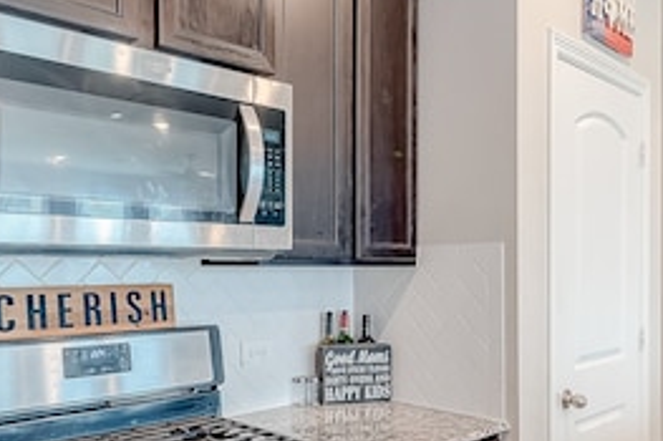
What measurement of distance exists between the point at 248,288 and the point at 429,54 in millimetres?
1001

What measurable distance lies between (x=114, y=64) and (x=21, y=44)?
193 millimetres

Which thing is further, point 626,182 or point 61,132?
point 626,182

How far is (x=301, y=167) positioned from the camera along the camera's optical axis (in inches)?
76.2

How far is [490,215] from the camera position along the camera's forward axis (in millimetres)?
2115

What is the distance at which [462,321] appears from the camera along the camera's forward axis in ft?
7.07

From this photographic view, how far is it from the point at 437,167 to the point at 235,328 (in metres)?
0.86

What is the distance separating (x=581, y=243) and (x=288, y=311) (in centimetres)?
103

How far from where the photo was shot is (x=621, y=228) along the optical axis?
102 inches

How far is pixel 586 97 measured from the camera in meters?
2.39

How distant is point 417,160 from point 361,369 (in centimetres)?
74

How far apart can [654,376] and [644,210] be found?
2.30ft

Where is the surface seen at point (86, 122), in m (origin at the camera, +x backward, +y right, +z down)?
(-1.39, -0.52, -0.20)

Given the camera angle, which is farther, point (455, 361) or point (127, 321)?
point (455, 361)

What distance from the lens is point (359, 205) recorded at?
6.86ft

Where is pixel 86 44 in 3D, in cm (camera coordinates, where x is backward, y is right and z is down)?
(-136, -51, -36)

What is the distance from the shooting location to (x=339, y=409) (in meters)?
2.18

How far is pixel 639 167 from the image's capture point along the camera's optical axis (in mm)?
2700

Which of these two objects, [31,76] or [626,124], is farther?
[626,124]

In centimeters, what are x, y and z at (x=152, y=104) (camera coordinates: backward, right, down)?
(-149, -41, -26)

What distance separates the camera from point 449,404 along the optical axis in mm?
2166

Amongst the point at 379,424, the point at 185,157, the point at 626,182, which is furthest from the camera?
the point at 626,182

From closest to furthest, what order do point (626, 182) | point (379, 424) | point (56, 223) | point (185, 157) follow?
1. point (56, 223)
2. point (185, 157)
3. point (379, 424)
4. point (626, 182)
